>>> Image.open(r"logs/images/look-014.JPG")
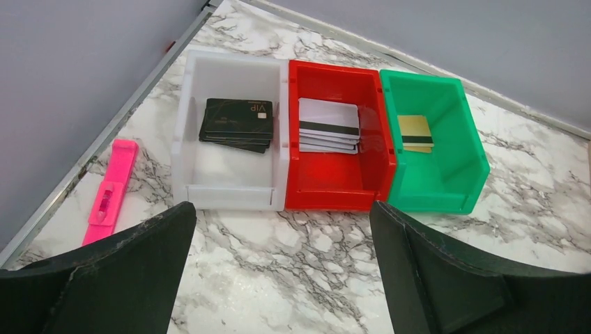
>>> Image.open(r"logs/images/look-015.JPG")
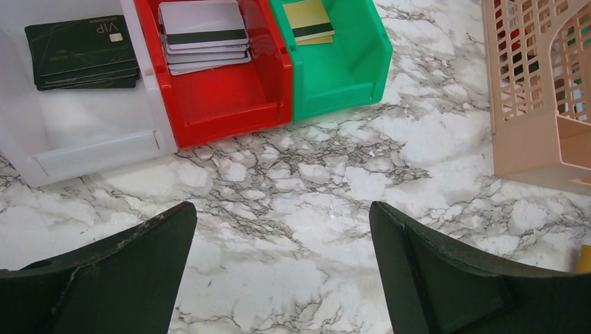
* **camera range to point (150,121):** 12.4 inches
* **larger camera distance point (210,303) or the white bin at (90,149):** point (210,303)
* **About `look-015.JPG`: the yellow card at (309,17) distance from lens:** 15.5 inches
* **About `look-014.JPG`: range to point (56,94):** 12.9 inches
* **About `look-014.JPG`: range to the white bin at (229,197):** 13.1 inches
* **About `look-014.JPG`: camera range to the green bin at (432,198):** 14.5 inches
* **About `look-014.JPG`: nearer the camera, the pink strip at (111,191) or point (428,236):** point (428,236)
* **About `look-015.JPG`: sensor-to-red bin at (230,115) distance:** 11.6 inches
